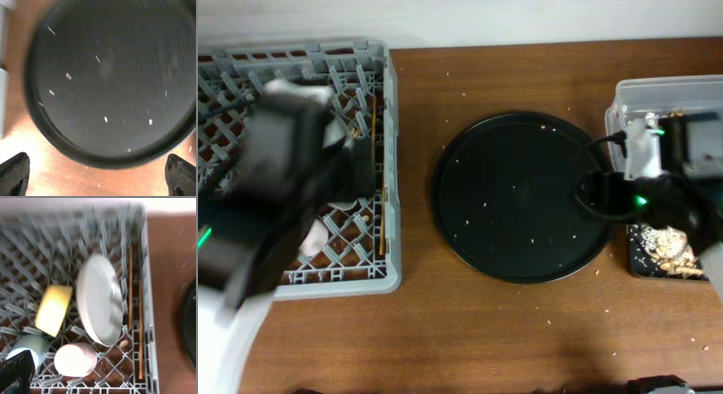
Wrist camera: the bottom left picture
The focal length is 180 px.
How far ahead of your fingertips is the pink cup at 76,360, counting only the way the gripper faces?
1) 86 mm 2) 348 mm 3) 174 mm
3) 174 mm
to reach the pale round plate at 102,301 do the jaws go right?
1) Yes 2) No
2) No
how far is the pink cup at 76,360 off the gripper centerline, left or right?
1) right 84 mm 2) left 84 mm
2) left 84 mm
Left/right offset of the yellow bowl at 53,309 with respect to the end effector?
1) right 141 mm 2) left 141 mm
2) left 141 mm
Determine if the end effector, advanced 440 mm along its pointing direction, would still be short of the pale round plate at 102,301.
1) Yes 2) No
2) No
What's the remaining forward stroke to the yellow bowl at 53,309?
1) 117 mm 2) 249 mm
2) 249 mm
